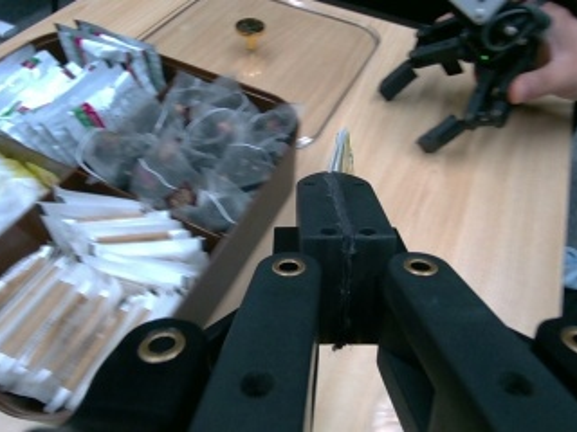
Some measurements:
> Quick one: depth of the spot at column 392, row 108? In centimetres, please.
40.0 centimetres
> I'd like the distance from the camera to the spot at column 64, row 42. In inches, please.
13.2 inches
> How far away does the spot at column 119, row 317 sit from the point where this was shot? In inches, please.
8.3 inches
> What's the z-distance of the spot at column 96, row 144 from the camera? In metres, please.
0.263 metres
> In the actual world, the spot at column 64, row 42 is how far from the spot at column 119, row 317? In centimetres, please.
25.6 centimetres
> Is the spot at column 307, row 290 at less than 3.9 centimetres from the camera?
no
